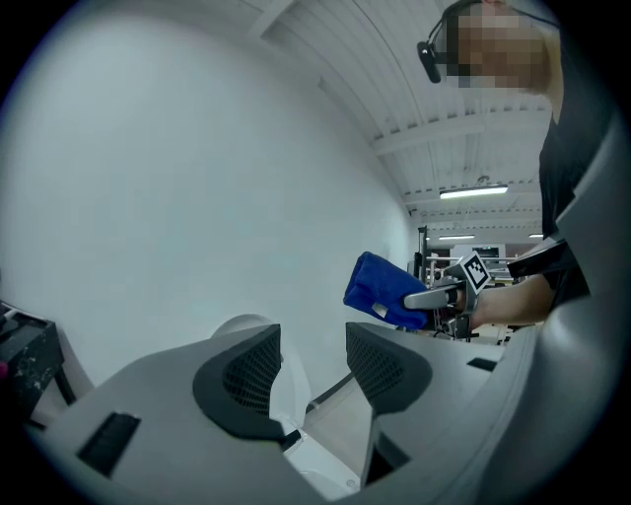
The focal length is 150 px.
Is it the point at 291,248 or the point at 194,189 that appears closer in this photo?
the point at 194,189

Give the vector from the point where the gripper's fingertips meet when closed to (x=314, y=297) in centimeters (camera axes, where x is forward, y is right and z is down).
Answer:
(54.7, -2.0, 15.4)

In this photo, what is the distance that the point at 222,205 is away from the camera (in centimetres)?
42.5

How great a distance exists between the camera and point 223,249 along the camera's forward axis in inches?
16.63

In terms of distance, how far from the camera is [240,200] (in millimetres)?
467

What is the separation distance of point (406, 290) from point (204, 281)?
508mm

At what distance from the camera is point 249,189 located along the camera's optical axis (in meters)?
0.494

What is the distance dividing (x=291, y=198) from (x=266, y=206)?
0.129m

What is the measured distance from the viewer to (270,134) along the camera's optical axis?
0.559 m

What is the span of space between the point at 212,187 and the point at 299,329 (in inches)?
24.54

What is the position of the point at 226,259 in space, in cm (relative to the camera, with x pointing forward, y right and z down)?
(42.6, -28.4, 2.6)

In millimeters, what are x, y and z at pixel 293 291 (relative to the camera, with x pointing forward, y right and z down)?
(585, -94, 161)

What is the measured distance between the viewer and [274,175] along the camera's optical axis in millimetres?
569

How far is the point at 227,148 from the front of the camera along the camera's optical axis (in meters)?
0.432

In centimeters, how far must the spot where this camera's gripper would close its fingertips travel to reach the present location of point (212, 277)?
42.7

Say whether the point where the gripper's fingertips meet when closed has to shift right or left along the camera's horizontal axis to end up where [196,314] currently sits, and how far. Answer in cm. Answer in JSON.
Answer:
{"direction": "left", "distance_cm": 35.2}

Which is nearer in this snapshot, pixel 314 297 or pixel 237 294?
pixel 237 294

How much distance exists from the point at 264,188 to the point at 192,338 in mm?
561

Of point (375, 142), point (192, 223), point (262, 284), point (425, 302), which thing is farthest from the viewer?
point (375, 142)

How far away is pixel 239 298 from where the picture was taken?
1.437ft

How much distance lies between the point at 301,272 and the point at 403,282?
44.0 cm

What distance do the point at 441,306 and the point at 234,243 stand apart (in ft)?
1.822

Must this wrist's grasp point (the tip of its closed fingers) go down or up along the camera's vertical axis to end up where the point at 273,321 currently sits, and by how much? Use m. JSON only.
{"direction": "down", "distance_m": 0.200}

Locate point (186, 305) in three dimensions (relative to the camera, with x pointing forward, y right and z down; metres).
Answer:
(0.326, -0.364, 0.151)

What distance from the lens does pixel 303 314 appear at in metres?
0.604

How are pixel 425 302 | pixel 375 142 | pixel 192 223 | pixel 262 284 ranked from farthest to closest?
pixel 375 142 → pixel 262 284 → pixel 192 223 → pixel 425 302

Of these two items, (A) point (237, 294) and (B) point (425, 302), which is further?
(A) point (237, 294)
